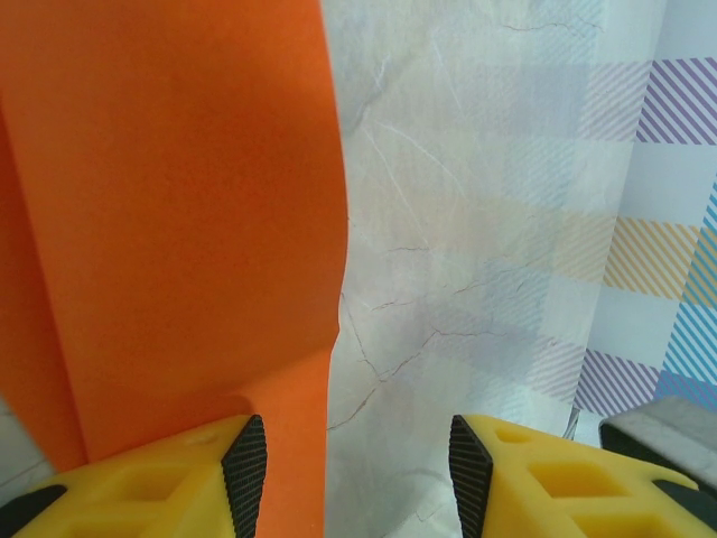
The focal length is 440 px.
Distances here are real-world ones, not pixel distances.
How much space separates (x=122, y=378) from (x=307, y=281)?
0.143 feet

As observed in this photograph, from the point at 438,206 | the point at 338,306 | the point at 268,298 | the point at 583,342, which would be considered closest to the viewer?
the point at 268,298

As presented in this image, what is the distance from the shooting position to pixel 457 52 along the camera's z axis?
13.2 cm

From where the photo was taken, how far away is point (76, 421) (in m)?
0.067

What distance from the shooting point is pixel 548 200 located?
0.245 meters

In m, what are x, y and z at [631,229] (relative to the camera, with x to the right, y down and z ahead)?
(0.331, -0.049, 0.516)

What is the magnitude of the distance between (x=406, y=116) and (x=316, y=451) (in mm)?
94

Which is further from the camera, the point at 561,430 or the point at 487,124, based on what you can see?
the point at 561,430

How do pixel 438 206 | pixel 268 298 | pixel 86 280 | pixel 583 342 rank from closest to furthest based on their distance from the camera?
pixel 86 280, pixel 268 298, pixel 438 206, pixel 583 342

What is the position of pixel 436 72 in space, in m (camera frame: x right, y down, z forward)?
(0.024, -0.057, 0.126)

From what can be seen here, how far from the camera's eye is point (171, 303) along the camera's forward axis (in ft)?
0.245

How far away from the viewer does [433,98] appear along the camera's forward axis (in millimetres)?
127

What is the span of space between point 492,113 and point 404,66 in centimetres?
6.2

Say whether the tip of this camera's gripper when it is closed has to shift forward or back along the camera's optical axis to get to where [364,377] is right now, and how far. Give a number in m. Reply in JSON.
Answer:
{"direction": "forward", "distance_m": 0.040}

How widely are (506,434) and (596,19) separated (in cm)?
25.8

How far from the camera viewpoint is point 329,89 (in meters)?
0.094

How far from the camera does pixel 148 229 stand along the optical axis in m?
0.069

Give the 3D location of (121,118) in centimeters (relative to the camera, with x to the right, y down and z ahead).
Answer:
(-3.3, -2.2, 6.2)

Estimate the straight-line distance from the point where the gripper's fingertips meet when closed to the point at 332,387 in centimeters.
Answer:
2.8

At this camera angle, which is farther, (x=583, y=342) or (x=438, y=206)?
(x=583, y=342)

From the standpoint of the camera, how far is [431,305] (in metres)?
0.158

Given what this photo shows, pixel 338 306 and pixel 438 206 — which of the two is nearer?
pixel 338 306

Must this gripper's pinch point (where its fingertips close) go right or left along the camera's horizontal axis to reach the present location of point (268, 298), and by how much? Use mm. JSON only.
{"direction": "left", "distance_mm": 18}

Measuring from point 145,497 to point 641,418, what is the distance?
12.0 cm

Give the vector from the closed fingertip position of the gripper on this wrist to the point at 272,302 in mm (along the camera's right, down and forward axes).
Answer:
(-18, -28, 1)

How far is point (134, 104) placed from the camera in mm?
63

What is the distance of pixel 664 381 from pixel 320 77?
60.0 centimetres
